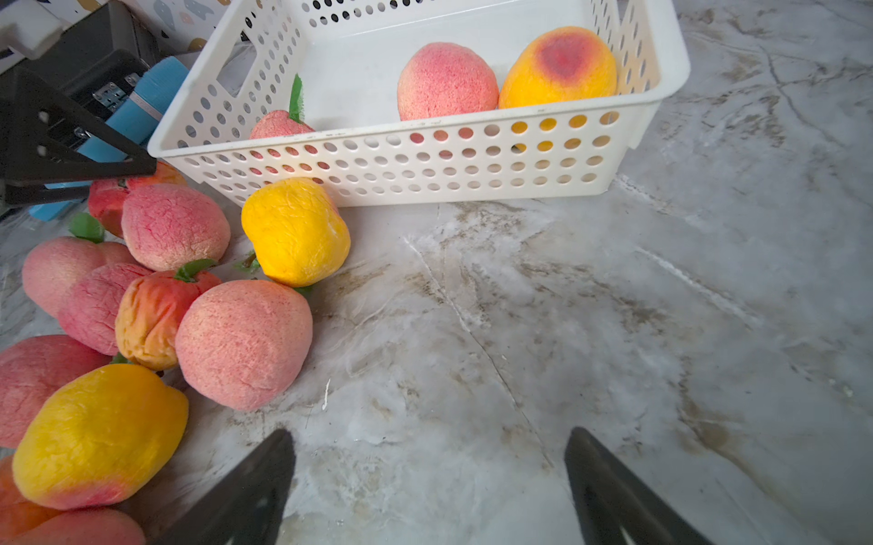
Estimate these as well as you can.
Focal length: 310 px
Q1. Suppose another picture is butted against this photo's left edge. Is the pink peach nearer that shared border than the opposite edge?
A. no
B. yes
A1. B

Q2. Cropping away the lower part of the picture bit by bit, which of the loose peaches or the pink peach is the last to remain?
A. the pink peach
B. the loose peaches
A2. A

Q3. Measuring the loose peaches's sideways offset from the gripper along the camera's right-to-left axis, is it negative or positive?
A. negative
B. positive
A3. B

Q4. If this photo were printed as a transparency, would the pink peach appear on the right or left when viewed face-up?
A. right
B. left
A4. B

Q5. Which way, right or left, should the robot turn its wrist to bring the loose peaches to the middle of the picture?
A. left
B. right
A5. A

